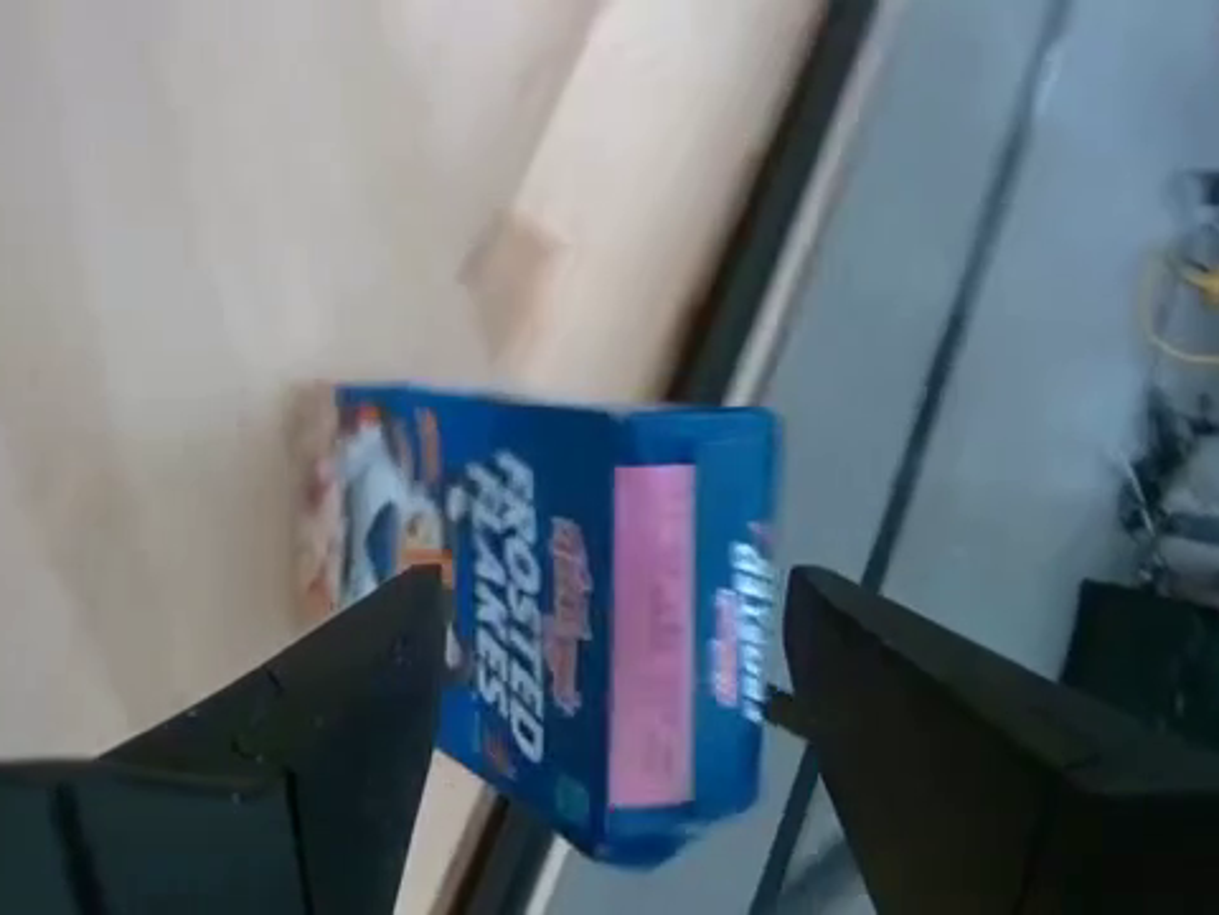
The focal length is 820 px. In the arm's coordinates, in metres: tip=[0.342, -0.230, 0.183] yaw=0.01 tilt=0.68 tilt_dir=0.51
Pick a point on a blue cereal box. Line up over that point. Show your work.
Blue cereal box: at (559, 623)
Going straight down, the gripper lands at: (583, 590)
Gap right in the picture ≈ 0.000 m
Gap up in the picture ≈ -0.006 m
Picture right, in the arm's axes = (cos(yaw), sin(yaw)) = (cos(0.01), sin(0.01)) = (1.000, 0.010)
Picture up, in the arm's axes = (-sin(yaw), cos(yaw)) = (-0.010, 1.000)
Move = gap right * picture right + gap up * picture up = 0.000 * (1.000, 0.010) + (-0.006) * (-0.010, 1.000) = (0.000, -0.006) m
Goal = tip + move = (0.342, -0.230) + (0.000, -0.006) = (0.342, -0.236) m
Length of the move = sqrt(0.000^2 + (-0.006)^2) = 0.006 m
Lined up to begin with (within 0.02 m)? 0.006 < 0.02, so yes
